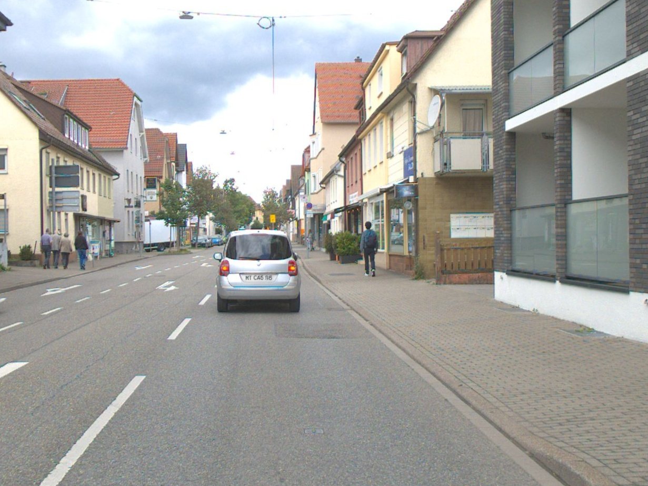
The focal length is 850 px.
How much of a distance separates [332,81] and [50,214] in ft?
119

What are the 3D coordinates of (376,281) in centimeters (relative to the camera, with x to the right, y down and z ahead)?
(162, 115, 2645)

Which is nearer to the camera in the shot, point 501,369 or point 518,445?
point 518,445

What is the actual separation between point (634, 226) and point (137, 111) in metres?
66.2

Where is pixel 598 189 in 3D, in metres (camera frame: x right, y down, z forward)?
(4.48, -0.84, 14.16)

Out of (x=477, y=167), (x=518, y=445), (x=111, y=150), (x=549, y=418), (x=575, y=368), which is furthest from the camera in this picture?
(x=111, y=150)

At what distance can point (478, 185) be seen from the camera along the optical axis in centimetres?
2628

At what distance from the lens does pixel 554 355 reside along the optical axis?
10.4 m

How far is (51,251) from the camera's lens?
123ft

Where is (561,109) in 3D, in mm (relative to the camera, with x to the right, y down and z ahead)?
(3877, -2086, 14110)

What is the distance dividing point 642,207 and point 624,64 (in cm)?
200

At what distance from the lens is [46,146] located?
135 feet

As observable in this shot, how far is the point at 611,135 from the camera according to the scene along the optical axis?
1416 cm

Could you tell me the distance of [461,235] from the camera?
26207 millimetres

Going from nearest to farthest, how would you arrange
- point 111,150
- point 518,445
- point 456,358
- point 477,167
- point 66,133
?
point 518,445 < point 456,358 < point 477,167 < point 66,133 < point 111,150

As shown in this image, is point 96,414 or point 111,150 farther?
point 111,150

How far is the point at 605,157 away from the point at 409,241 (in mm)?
14585

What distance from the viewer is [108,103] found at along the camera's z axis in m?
69.5

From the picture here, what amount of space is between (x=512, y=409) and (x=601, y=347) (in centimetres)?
359

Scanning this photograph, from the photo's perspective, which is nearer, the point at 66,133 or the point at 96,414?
the point at 96,414

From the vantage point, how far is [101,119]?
223 feet

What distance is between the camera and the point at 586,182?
557 inches

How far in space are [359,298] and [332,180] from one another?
1474 inches
